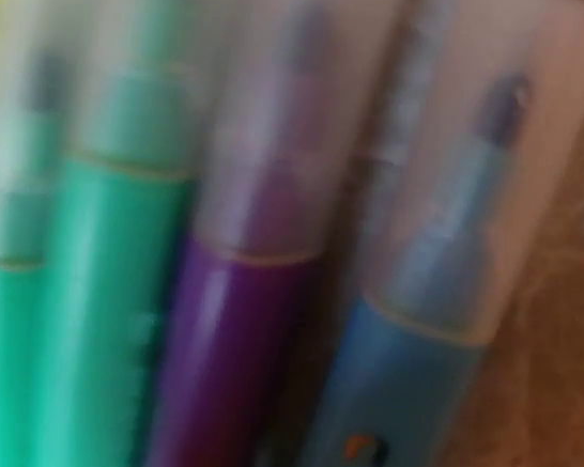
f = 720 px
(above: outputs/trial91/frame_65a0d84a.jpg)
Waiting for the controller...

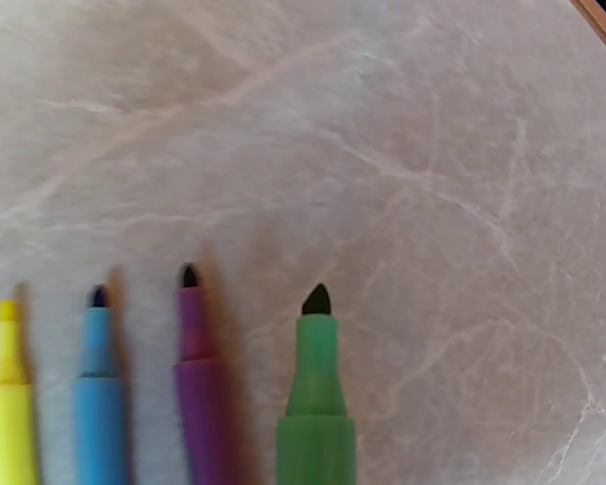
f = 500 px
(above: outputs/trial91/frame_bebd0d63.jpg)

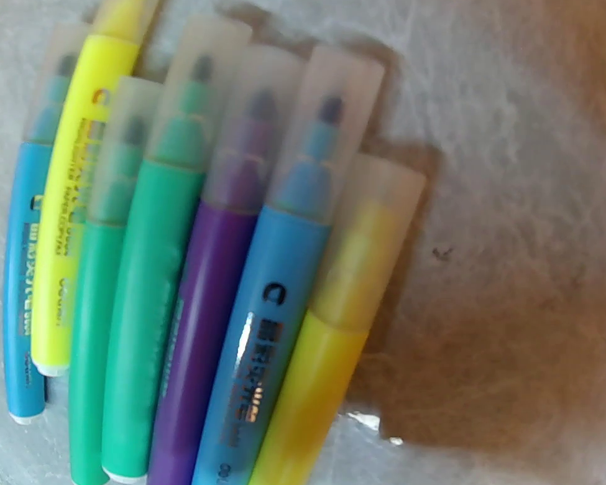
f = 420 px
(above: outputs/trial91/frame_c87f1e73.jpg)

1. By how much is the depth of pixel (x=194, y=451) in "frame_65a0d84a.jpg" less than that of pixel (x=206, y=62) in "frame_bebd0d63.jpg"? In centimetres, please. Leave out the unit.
7.2
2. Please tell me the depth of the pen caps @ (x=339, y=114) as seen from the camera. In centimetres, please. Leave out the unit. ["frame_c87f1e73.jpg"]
8.4
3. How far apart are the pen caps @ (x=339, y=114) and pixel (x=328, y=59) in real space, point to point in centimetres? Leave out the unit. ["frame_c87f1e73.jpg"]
1.3
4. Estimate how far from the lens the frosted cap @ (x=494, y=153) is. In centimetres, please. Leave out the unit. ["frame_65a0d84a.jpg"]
6.8
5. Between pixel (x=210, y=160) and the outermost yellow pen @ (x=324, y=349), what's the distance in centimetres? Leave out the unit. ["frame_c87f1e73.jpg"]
4.8
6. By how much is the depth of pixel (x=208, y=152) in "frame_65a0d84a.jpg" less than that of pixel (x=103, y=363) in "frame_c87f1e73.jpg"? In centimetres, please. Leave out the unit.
2.4
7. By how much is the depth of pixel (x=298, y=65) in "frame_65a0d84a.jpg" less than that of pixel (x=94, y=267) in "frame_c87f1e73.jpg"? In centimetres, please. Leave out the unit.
2.2
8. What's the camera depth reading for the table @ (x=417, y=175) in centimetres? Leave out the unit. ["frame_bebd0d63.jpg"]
14.6
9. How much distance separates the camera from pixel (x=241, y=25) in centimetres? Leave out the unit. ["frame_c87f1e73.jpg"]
9.1
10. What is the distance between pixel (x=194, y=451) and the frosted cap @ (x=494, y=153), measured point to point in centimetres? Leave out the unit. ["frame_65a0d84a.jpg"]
5.1
